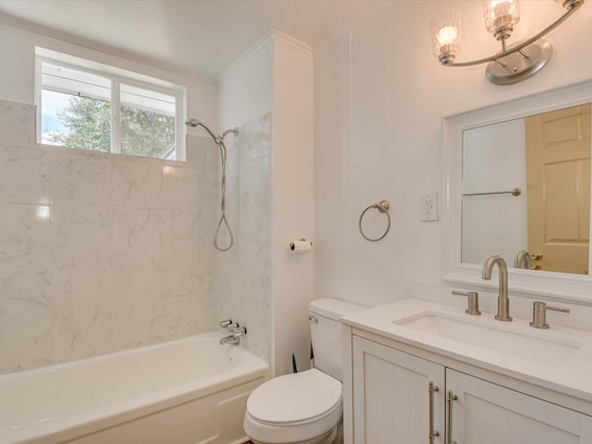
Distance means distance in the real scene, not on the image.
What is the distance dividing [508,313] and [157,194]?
2.21m

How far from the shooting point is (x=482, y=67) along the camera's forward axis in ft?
4.46

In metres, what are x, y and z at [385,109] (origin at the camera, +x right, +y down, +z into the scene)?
(0.48, -0.60, 1.74)

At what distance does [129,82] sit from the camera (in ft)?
7.81

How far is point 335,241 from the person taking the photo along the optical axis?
2029 millimetres

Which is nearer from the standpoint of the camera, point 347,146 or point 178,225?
point 347,146

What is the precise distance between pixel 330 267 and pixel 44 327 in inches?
72.0

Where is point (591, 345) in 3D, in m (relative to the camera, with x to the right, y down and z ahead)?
(0.86, 0.36, 0.96)

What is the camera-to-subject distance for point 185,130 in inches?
101

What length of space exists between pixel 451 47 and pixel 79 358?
2.70 meters

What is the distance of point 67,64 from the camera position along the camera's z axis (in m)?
2.15

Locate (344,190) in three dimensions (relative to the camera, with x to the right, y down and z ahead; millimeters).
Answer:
(294, -194, 1960)

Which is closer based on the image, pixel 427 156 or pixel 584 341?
pixel 584 341

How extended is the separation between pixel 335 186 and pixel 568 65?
1.18 metres

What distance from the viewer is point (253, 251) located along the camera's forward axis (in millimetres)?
2169

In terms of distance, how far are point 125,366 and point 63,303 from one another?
1.90ft

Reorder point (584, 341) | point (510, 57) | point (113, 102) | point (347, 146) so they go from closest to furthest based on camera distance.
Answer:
point (584, 341)
point (510, 57)
point (347, 146)
point (113, 102)

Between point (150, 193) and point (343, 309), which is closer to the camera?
point (343, 309)

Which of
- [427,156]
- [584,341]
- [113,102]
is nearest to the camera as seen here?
[584,341]

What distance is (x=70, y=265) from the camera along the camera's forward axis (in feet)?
6.65

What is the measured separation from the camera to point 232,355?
85.9 inches

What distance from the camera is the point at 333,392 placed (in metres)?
1.57

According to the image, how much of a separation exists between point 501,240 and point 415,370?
671 millimetres
